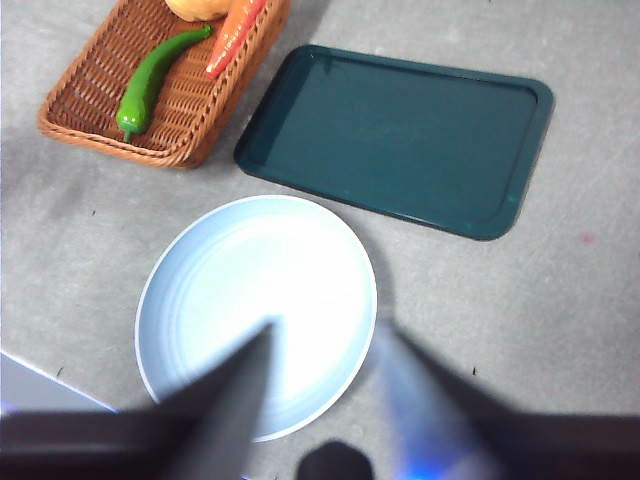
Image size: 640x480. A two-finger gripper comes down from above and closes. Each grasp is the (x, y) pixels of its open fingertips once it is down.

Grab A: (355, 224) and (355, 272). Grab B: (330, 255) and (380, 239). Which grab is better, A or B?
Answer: B

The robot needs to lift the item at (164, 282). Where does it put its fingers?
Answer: [[236, 198], [248, 220]]

